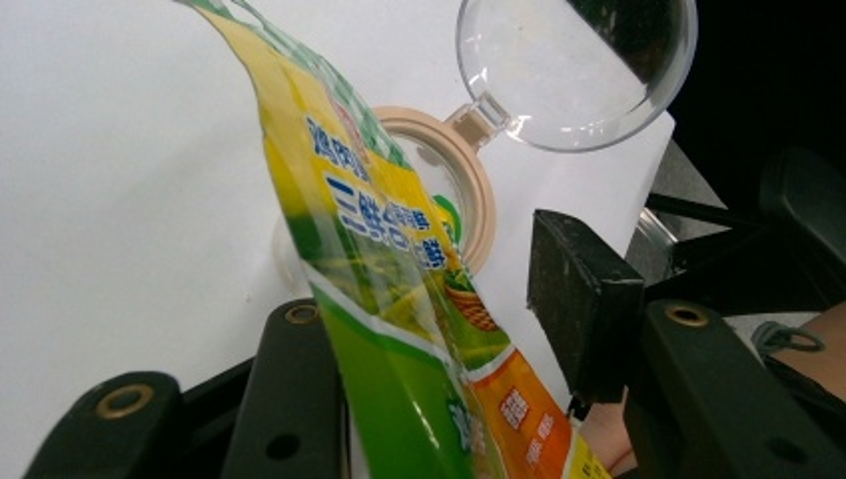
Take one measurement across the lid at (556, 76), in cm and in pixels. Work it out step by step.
Actual span ≈ 7.7 cm
Opposite edges: (461, 76), (685, 76)
Span in the image = 685 - 461 = 224 px
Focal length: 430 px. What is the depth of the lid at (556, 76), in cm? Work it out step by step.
Depth = focal length · actual span / span in the image = 430 · 7.7 / 224 = 14.8 cm
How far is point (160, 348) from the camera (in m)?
0.198
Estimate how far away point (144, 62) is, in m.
0.223
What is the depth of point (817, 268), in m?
0.325
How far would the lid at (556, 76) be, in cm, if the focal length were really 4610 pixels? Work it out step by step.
Depth = focal length · actual span / span in the image = 4610 · 7.7 / 224 = 158.5 cm
